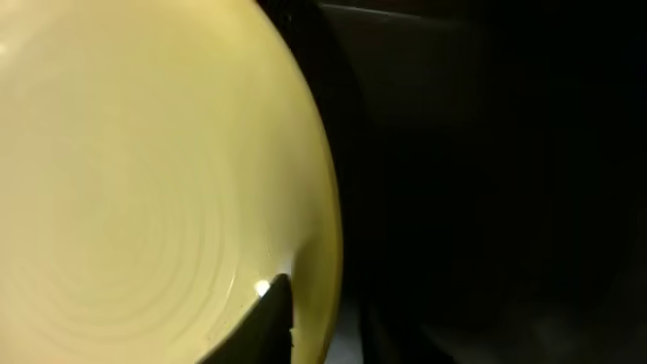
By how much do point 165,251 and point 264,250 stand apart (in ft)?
0.126

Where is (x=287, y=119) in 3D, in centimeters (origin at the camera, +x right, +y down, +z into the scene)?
(-1.0, -1.9, 10.2)

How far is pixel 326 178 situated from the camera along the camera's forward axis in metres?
0.099

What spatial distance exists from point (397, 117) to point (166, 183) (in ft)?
0.267

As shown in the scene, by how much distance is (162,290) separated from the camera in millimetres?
118

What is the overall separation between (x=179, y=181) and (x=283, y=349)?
0.067m

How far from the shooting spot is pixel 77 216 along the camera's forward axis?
0.124m

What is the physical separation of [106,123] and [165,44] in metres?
0.037

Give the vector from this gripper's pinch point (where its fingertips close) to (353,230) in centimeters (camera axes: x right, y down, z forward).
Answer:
(1.0, -1.9, 0.8)

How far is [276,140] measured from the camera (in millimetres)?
103

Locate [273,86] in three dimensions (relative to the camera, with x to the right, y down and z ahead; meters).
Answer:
(-0.015, -0.029, 0.102)

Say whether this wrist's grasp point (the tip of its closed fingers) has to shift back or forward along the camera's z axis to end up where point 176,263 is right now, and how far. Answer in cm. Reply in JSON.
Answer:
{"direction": "forward", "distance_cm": 2.1}

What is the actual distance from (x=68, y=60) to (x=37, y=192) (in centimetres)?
5.3

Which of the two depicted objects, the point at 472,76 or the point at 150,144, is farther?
the point at 150,144

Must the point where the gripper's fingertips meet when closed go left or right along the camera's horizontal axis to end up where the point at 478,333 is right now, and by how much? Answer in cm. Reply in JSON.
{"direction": "right", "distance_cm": 4.7}

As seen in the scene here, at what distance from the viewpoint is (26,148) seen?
12.7cm

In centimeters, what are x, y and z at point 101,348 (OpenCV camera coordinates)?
(-8.5, 6.5, 12.5)

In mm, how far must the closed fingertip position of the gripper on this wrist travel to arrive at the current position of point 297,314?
11

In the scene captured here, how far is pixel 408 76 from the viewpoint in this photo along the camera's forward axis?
0.313 feet

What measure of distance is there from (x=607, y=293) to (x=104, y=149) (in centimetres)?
16.6

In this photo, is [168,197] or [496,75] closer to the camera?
[496,75]

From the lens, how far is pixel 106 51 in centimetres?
11.7

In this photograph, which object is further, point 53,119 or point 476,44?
point 53,119

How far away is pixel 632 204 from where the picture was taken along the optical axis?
0.086 meters

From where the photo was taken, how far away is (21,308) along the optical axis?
0.130 meters
